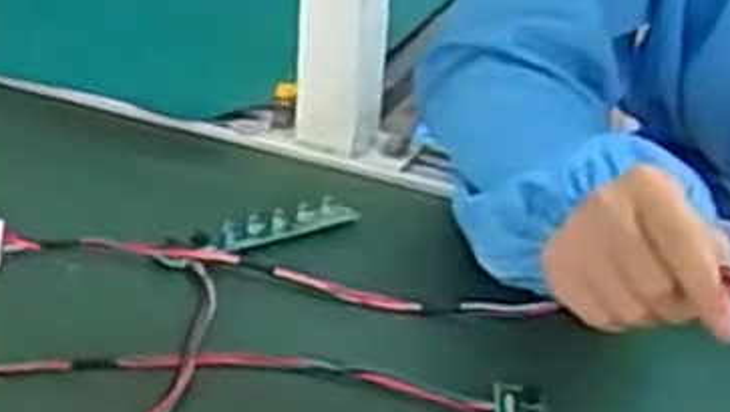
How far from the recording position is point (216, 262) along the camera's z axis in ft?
2.40

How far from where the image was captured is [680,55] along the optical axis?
3.123ft

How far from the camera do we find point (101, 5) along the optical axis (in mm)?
1090

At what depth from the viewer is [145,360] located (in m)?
0.66

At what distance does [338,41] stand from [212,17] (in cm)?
33.0

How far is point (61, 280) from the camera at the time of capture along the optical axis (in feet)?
2.32

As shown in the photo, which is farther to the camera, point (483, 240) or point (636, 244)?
point (483, 240)

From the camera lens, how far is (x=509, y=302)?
71.0 cm

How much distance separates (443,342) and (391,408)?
60mm

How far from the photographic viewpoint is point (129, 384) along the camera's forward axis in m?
0.64

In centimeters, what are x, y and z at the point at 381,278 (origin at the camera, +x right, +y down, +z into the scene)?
(0.8, 3.8, 73.8)

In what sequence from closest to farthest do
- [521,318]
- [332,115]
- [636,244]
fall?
[636,244]
[521,318]
[332,115]

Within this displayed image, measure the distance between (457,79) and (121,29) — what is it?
1.048 ft

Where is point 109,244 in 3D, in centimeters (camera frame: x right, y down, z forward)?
(-13.4, 2.0, 73.4)

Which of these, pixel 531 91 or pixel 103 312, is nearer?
pixel 103 312

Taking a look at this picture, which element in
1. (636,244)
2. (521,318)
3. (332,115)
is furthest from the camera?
(332,115)

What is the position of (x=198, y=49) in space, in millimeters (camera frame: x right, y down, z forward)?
(-124, -117, 1047)

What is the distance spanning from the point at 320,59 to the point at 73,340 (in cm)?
23.5

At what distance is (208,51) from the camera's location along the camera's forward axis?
105.2cm

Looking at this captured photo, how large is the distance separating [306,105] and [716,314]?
1.002 feet

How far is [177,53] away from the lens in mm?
1039

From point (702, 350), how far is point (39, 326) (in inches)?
12.17

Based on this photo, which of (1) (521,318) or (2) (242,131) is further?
(2) (242,131)
